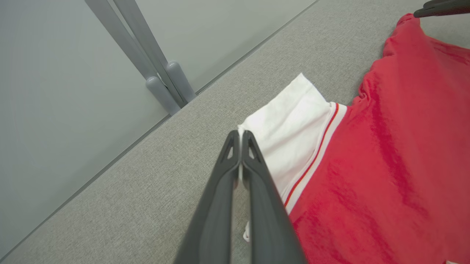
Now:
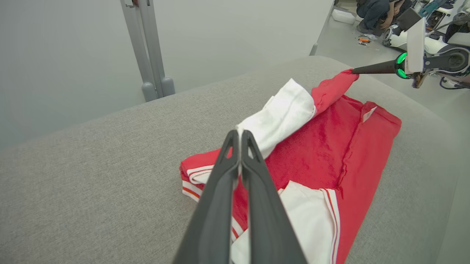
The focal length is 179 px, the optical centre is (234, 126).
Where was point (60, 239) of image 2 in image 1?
out of view
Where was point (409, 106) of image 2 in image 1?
out of view
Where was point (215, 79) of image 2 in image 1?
[228, 43]
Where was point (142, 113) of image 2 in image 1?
[168, 158]
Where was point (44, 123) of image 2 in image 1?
[57, 161]
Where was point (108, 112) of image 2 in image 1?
[119, 126]
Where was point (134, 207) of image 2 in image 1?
out of view
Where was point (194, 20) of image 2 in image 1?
out of view
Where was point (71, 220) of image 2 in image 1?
out of view
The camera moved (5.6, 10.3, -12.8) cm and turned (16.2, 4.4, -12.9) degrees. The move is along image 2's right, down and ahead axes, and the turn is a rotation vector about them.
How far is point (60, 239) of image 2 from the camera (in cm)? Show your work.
In image 1: out of view, so can't triangulate
Estimated depth ≈ 17.7 cm
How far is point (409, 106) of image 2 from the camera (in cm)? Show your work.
In image 1: out of view, so can't triangulate
Estimated depth ≈ 46.1 cm
